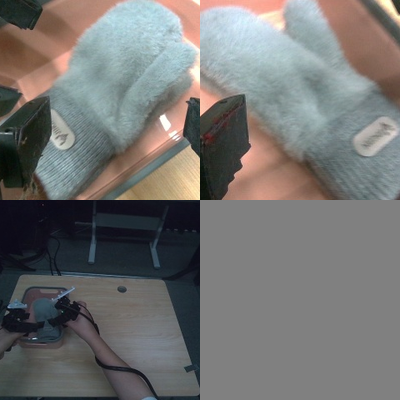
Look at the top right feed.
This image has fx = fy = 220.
* **direct distance the small white label at <376, 135>–the grey fluffy mitten at <298, 91>:** 60 millimetres
* **d(point <381, 136>, point <365, 138>):** 11 millimetres
* **point <269, 165> vs the small white label at <376, 135> farther:** point <269, 165>
